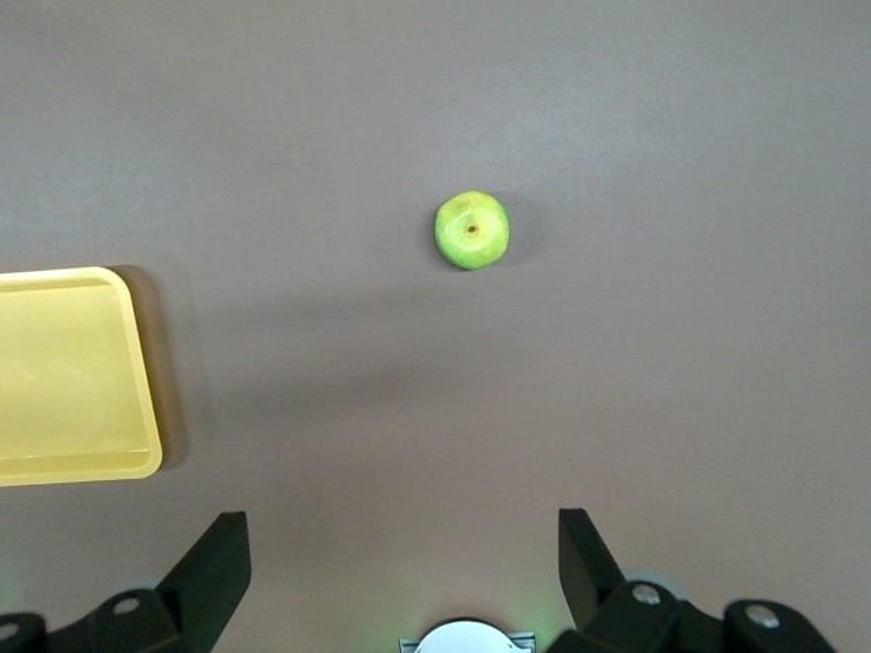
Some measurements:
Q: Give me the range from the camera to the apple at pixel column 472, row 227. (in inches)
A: About 20.9in
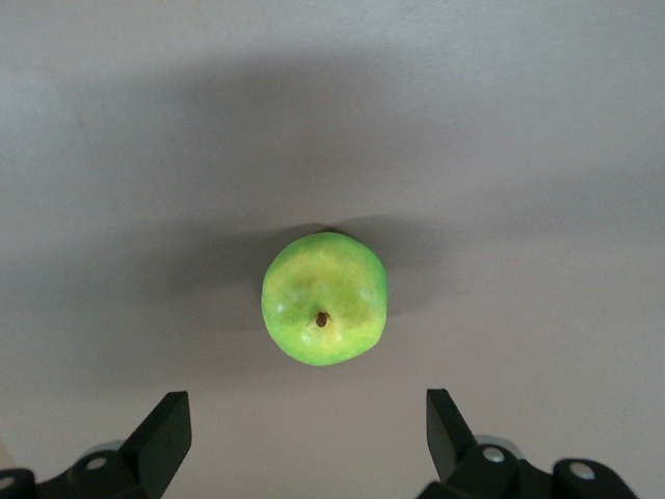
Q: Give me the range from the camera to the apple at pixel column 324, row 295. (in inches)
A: About 8.9in
